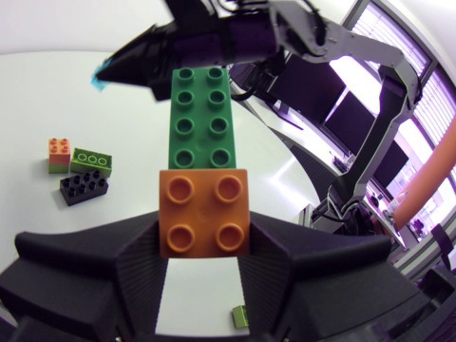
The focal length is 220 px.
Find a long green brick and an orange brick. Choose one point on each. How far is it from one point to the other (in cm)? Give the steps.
Long green brick: at (202, 142), depth ≈ 9.6 cm
Orange brick: at (204, 209), depth ≈ 8.2 cm
Gap in the image plane ≈ 2.6 cm
Depth gap = 9.6 - 8.2 = 1.4 cm
Straight-line distance = sqrt(gap in the image plane^2 + depth gap^2) = sqrt(2.6^2 + 1.4^2) = 3.0 cm
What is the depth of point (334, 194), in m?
0.439
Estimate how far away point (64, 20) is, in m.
0.482
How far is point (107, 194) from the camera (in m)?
0.286
